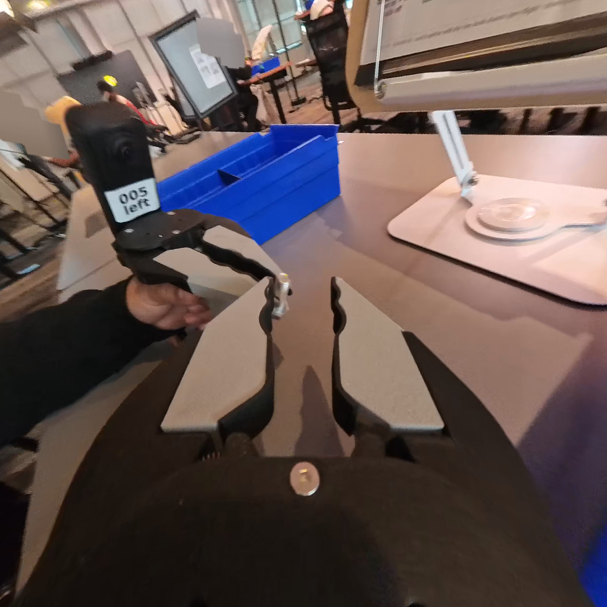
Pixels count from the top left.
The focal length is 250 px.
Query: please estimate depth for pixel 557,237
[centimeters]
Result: 24.6
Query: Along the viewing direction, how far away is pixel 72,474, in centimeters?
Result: 23.1
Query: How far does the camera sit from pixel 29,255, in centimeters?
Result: 364.8
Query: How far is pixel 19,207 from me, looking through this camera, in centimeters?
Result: 463.4
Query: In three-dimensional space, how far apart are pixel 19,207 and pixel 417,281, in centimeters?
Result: 707.2
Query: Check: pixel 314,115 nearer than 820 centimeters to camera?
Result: yes
